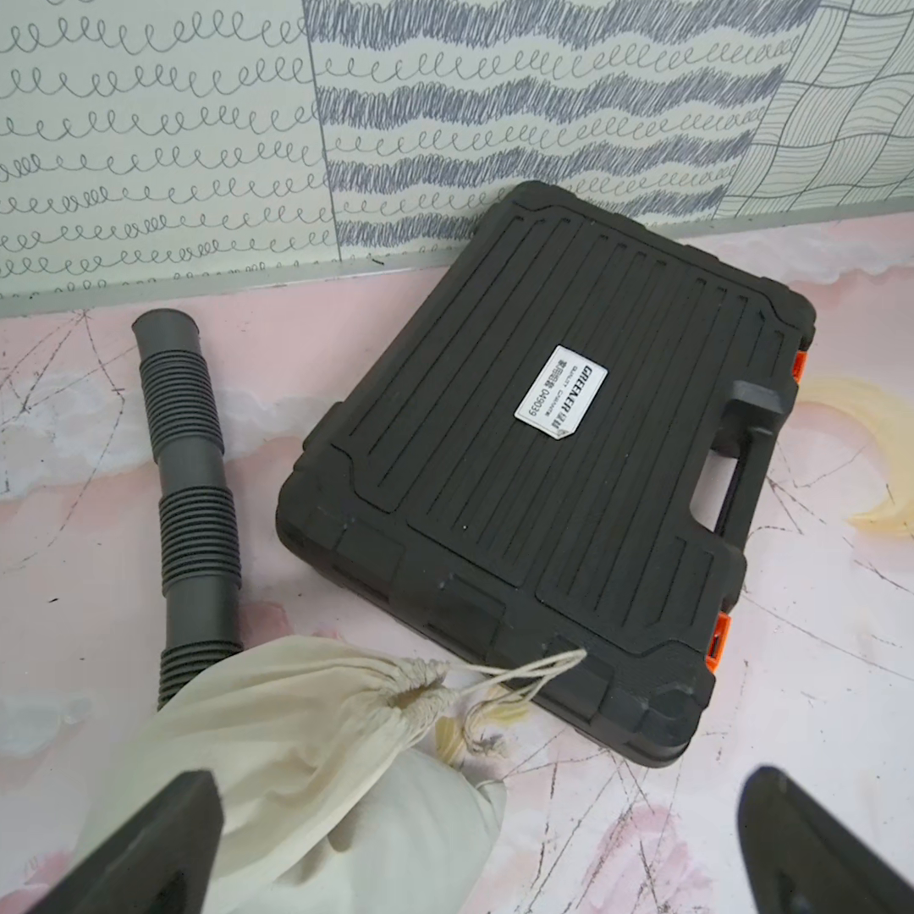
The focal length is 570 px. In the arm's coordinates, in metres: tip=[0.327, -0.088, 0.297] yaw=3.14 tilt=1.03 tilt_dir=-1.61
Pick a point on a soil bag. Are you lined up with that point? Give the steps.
Soil bag: at (309, 776)
Spot straight below the gripper: (456, 839)
Error right in the picture: about -0.056 m
Error up in the picture: about 0.017 m
Picture right, in the arm's axes = (cos(yaw), sin(yaw)) = (cos(3.14), sin(3.14)) = (-1.000, 0.002)
Picture up, in the arm's axes = (-sin(yaw), cos(yaw)) = (-0.002, -1.000)
Move = error right * picture right + error up * picture up = -0.056 * (-1.000, 0.002) + 0.017 * (-0.002, -1.000) = (0.056, -0.017) m
Goal = tip + move = (0.327, -0.088) + (0.056, -0.017) = (0.383, -0.105) m
Distance to move = sqrt(0.056^2 + (-0.017)^2) = 0.059 m
Lined up (within 0.02 m)? 0.059 >= 0.02, so no
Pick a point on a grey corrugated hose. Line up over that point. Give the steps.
Grey corrugated hose: at (190, 476)
Spot straight below the gripper: (456, 839)
Error right in the picture: about -0.177 m
Error up in the picture: about 0.195 m
Picture right, in the arm's axes = (cos(yaw), sin(yaw)) = (cos(3.14), sin(3.14)) = (-1.000, 0.002)
Picture up, in the arm's axes = (-sin(yaw), cos(yaw)) = (-0.002, -1.000)
Move = error right * picture right + error up * picture up = -0.177 * (-1.000, 0.002) + 0.195 * (-0.002, -1.000) = (0.177, -0.195) m
Goal = tip + move = (0.327, -0.088) + (0.177, -0.195) = (0.504, -0.283) m
Distance to move = sqrt(0.177^2 + (-0.195)^2) = 0.263 m
Lined up to begin with (within 0.02 m)? 0.263 >= 0.02, so no
